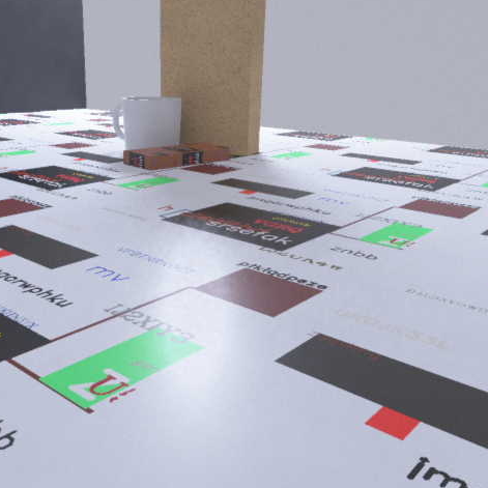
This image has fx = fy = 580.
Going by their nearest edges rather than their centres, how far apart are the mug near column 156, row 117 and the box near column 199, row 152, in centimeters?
1 cm.
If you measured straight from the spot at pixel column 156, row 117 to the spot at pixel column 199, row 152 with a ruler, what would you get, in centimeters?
8 cm.
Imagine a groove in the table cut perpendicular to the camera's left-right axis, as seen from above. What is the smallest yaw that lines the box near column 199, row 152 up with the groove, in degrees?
44°.
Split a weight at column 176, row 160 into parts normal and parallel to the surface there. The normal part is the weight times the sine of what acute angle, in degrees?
0°.
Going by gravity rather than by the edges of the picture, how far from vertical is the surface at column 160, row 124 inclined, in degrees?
3°.
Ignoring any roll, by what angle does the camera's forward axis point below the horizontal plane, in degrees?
17°.
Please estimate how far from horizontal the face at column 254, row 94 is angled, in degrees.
90°.
